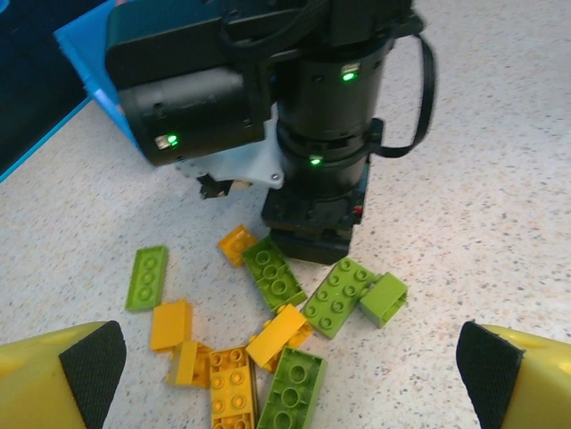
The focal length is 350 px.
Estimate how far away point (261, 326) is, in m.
0.295
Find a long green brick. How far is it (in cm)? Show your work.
Pixel: (278, 285)
Edge pixels: (258, 285), (288, 267)
Span in pixels = √((288 − 258)² + (285 − 267)²) = 35 px
Actual span ≈ 3.0 cm
Distance from the camera = focal length × actual span / span in pixels = 350 × 3.0 / 35 = 30.0 cm
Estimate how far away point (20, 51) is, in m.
0.511
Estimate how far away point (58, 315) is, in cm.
35.5
